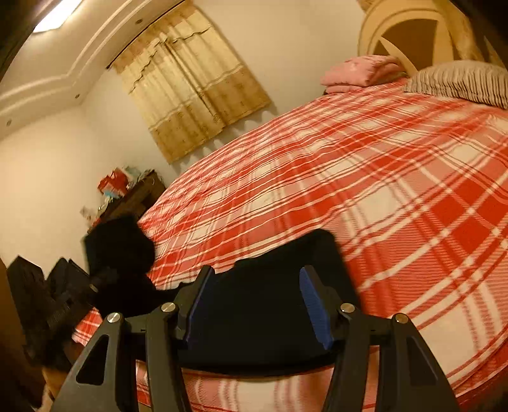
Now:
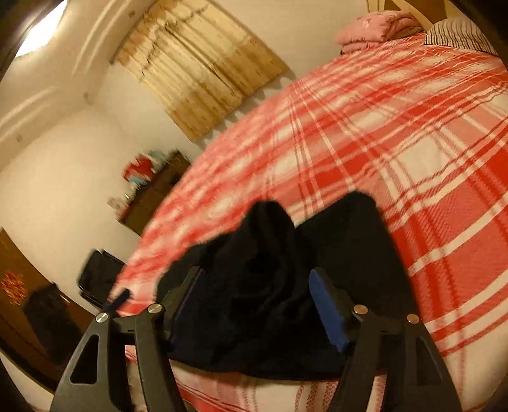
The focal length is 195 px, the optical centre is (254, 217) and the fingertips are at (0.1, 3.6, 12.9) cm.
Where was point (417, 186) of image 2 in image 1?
[371, 226]
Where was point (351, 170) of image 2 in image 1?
[319, 212]
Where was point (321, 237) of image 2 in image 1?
[290, 263]
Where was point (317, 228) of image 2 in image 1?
[287, 256]
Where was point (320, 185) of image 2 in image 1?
[292, 223]
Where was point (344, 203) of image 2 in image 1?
[310, 237]
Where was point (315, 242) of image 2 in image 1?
[287, 265]
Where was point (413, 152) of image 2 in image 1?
[371, 199]
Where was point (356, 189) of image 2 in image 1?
[321, 227]
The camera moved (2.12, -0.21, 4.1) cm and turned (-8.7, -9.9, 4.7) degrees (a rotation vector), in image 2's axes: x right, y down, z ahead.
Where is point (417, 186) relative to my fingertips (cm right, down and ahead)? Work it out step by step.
In image 1: (371, 226)
Lens distortion: too large to triangulate
Estimated depth ≈ 11.8 cm
Right of the camera ≈ 13.5 cm
Down from the camera ≈ -2.6 cm
Offset = (right, down, depth) - fingertips = (13.5, -2.6, 11.8) - (0.1, 3.6, 12.9) = (13.4, -6.2, -1.1) cm
Between the fingers? no
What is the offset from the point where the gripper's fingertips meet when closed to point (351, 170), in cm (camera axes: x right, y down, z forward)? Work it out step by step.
In image 1: (319, 212)
Lens distortion: too large to triangulate
Estimated depth ≈ 19.4 cm
Right of the camera ≈ 10.9 cm
Down from the camera ≈ -5.3 cm
Offset = (right, down, depth) - fingertips = (10.9, -5.3, 19.4) - (0.1, 3.6, 12.9) = (10.8, -8.9, 6.5) cm
Between the fingers? no
